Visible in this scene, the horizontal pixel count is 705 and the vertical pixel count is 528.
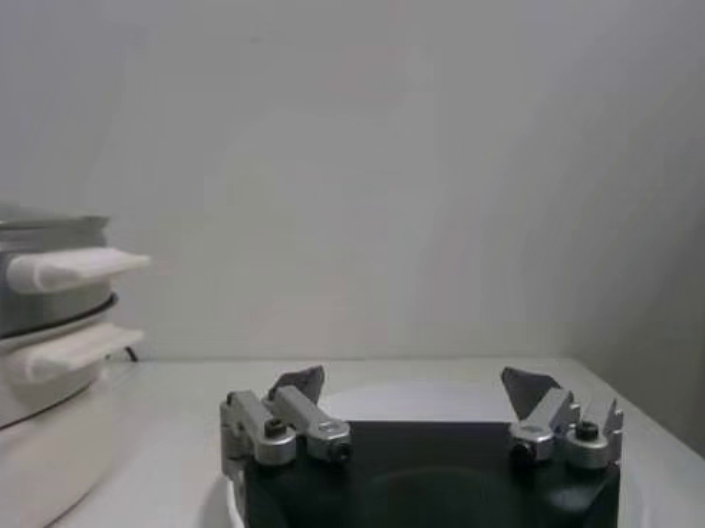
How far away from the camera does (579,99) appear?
0.670 metres

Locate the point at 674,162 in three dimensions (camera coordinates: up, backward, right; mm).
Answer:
(156, -680, 496)

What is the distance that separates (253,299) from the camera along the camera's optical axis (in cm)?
72.2

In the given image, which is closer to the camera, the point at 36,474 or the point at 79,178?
the point at 36,474

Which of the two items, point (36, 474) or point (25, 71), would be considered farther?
point (25, 71)

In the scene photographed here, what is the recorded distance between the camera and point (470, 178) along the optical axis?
0.690m

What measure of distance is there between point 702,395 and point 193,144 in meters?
0.899

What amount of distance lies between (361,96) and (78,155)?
41.3cm

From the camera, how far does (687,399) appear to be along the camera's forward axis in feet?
2.390

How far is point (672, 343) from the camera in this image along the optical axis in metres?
0.717

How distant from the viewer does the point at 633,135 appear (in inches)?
26.62

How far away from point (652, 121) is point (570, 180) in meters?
0.153

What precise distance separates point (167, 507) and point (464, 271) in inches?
19.29

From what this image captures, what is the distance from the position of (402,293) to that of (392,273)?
0.114 feet

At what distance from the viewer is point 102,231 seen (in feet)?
1.360

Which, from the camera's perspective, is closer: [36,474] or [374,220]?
[36,474]

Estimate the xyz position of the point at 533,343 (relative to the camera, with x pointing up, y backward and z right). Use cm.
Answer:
(-12.6, -72.2, 28.7)

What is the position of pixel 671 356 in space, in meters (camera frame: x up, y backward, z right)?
(-0.151, -0.720, 0.521)

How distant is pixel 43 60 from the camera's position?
0.691 meters

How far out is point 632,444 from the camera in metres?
0.454

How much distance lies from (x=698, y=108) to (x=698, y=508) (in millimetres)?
593
